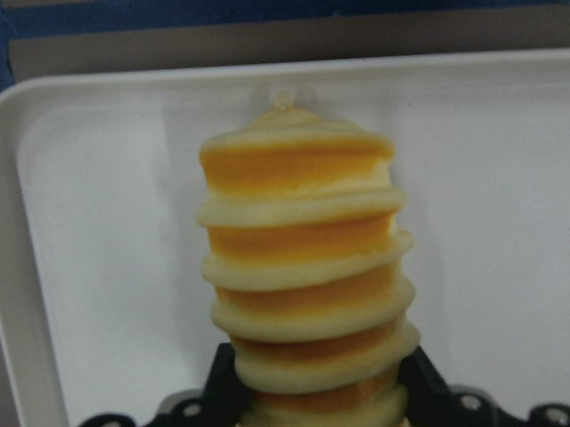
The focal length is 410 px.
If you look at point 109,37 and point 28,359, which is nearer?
point 109,37

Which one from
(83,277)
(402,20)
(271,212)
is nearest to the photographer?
(271,212)

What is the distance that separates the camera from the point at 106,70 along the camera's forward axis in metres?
0.142

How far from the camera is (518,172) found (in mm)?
143

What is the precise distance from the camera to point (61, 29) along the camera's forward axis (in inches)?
5.49

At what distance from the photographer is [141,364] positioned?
0.547 ft

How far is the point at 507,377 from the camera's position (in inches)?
6.33

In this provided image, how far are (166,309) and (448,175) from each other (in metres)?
0.116

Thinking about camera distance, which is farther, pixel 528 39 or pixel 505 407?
pixel 505 407

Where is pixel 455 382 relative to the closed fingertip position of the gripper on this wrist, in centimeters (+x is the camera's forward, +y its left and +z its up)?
(0.2, -5.4, -0.9)

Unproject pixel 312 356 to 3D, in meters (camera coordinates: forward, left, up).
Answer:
(0.115, -0.007, -0.040)

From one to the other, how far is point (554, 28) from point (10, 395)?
25.0cm

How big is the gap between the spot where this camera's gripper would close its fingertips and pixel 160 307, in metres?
0.064

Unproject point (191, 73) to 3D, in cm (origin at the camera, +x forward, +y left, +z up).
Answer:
(13.2, 3.0, 4.5)

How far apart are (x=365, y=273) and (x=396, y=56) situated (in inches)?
2.92

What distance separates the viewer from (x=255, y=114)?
142 mm

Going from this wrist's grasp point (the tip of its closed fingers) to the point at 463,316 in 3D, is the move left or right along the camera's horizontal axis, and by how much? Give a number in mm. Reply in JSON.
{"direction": "right", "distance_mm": 55}

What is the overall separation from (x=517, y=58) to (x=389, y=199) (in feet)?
0.194

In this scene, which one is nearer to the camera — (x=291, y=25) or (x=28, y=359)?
(x=291, y=25)

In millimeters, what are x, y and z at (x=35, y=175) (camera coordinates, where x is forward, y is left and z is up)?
(149, 91, 14)

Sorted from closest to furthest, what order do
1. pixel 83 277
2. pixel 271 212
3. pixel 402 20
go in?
pixel 271 212
pixel 402 20
pixel 83 277

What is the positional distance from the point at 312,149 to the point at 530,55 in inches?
3.03

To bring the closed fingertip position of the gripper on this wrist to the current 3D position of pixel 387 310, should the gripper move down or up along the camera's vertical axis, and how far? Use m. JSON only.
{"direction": "up", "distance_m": 0.030}

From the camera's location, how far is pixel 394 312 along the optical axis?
12.2cm

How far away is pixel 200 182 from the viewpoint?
0.488 feet

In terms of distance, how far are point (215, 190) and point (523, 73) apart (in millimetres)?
106

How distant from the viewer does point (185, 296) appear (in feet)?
0.522
